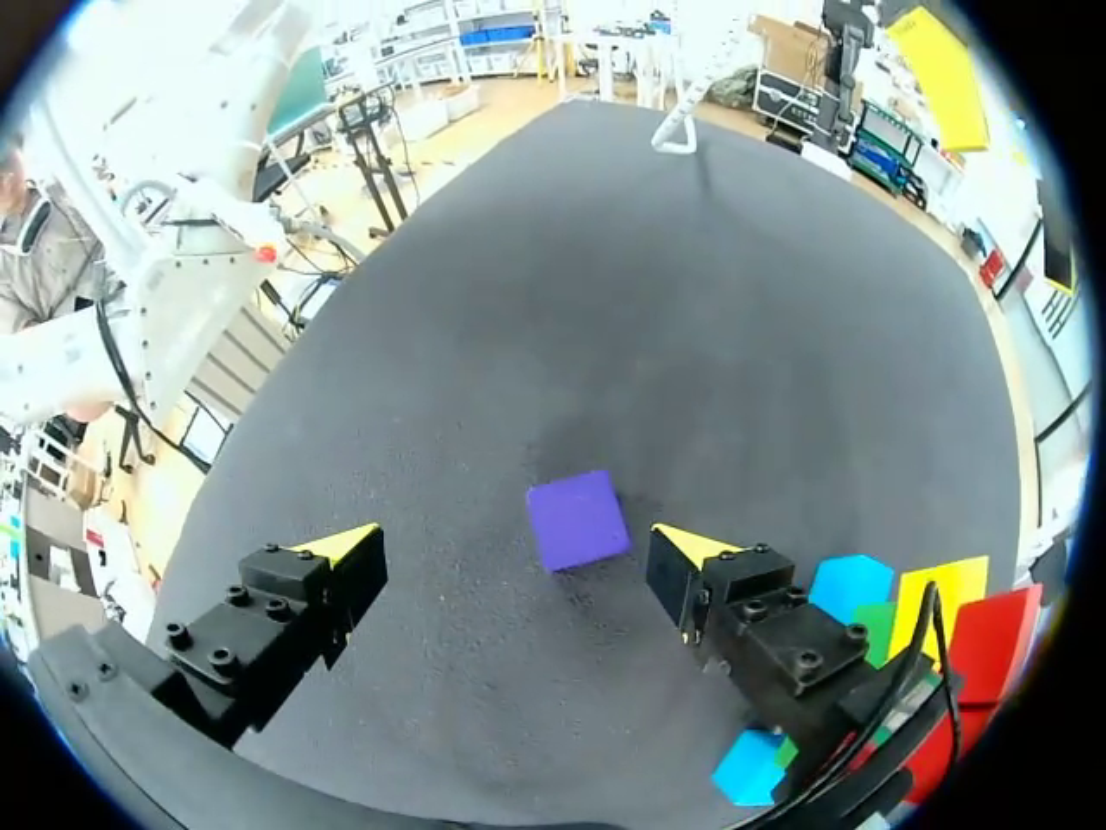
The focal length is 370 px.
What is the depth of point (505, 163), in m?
0.292
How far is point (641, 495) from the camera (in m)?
0.148
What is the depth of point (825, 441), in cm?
14.5
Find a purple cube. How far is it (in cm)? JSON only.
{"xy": [578, 519], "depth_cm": 11.8}
